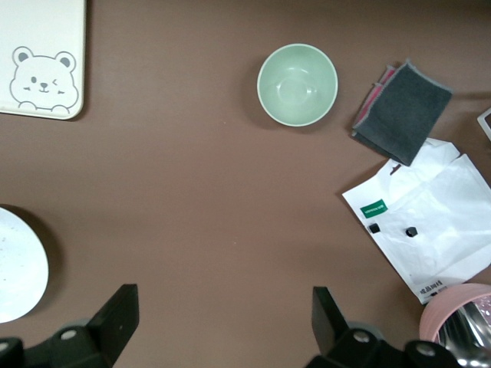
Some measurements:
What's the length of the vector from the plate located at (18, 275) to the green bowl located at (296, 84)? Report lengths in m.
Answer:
0.603 meters
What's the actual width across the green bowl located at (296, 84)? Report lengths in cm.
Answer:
12.2 centimeters
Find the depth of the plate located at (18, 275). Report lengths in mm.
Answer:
540 millimeters
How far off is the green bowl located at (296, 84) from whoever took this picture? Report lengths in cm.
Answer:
48.8 centimeters
